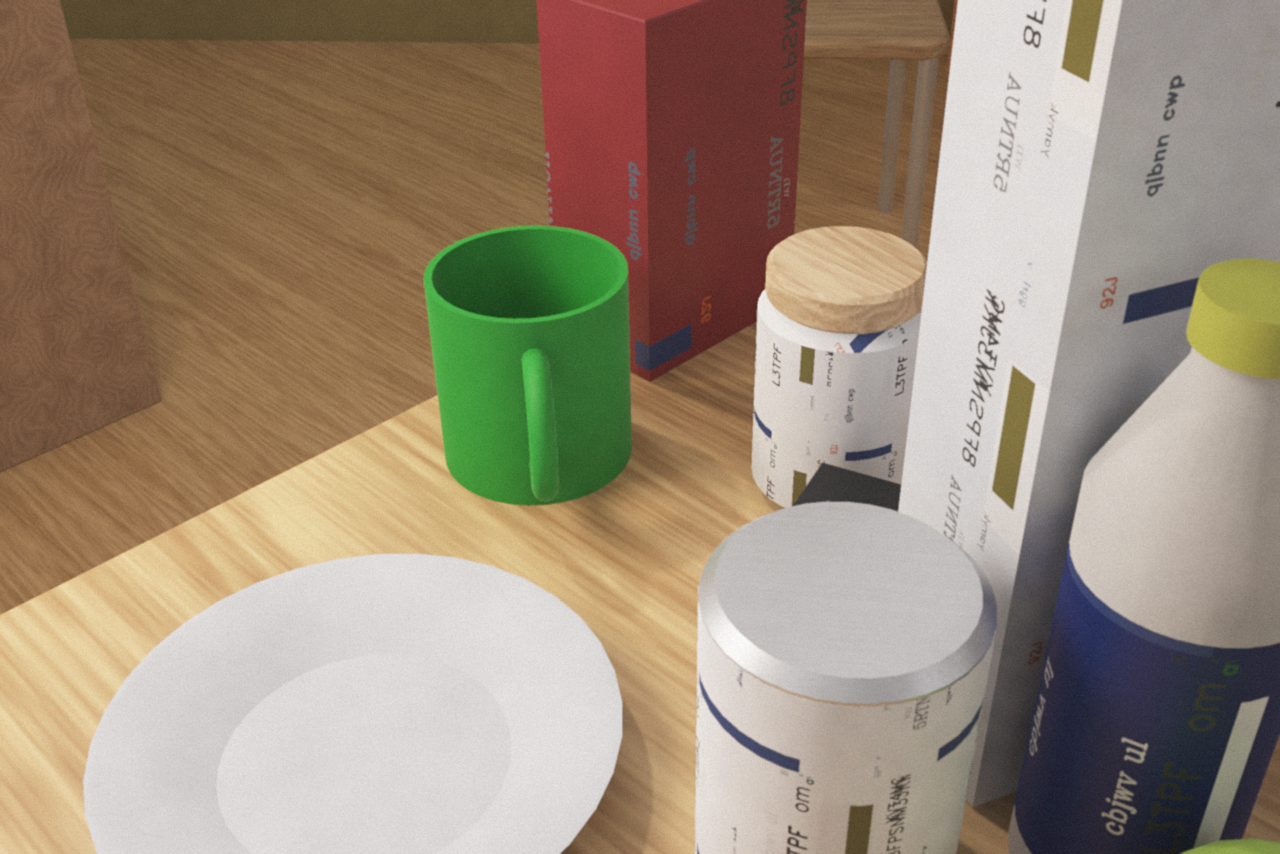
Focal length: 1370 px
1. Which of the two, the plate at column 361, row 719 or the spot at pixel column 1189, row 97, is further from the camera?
The plate at column 361, row 719.
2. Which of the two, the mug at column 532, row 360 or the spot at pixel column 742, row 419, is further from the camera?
The spot at pixel column 742, row 419.
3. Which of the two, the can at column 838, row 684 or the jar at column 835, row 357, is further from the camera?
The jar.
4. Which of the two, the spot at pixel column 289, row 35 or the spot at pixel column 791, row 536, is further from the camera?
The spot at pixel column 289, row 35.
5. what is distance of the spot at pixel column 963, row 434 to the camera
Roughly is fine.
37 cm.
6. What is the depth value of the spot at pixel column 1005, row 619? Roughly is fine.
38 cm.
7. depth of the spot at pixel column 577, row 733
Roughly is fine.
43 cm.
